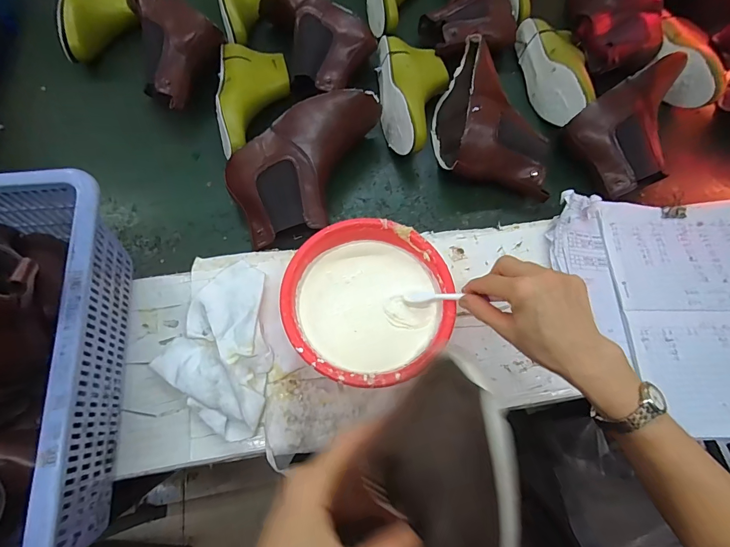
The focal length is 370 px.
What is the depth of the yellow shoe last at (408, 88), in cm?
61.9
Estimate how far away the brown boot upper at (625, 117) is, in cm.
56.9
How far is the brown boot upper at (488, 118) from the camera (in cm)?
59.2
